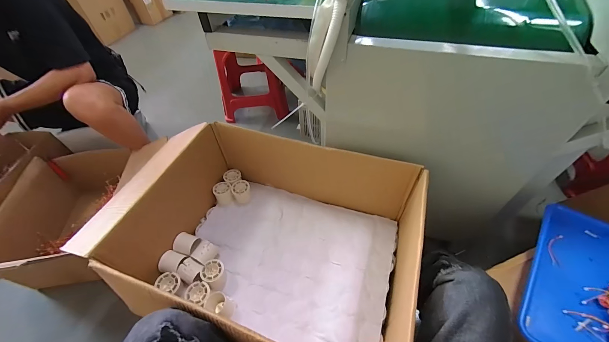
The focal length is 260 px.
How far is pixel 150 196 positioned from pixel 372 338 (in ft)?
1.919

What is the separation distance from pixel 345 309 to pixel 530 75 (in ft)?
2.129

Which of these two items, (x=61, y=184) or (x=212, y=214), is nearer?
(x=212, y=214)

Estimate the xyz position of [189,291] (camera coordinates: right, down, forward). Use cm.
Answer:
(-26.5, 27.9, 59.2)

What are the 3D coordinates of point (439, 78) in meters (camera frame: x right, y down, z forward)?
(0.371, -0.255, 0.702)

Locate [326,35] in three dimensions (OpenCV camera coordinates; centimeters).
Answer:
(3.9, -24.8, 46.6)

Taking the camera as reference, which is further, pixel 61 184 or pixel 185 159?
pixel 61 184

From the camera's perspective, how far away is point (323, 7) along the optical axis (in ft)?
1.463

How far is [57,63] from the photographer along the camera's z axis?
896 millimetres

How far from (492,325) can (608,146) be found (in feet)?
3.264

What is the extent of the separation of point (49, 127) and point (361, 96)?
135.3 cm

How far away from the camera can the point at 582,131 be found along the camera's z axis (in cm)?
46.4

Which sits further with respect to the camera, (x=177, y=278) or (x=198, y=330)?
(x=177, y=278)

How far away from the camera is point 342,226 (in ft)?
2.420

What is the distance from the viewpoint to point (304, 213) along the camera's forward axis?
30.38 inches

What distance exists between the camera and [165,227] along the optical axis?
649 millimetres

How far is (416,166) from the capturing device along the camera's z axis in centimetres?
58.4

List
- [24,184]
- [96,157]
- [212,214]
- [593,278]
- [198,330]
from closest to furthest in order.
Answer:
[198,330]
[593,278]
[212,214]
[24,184]
[96,157]

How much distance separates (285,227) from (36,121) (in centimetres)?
117.0

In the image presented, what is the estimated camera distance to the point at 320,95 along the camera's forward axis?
63.5cm

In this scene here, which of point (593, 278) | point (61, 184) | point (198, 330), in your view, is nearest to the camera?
point (198, 330)

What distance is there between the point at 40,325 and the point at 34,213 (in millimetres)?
392

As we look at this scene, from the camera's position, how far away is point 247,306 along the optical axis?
604 millimetres
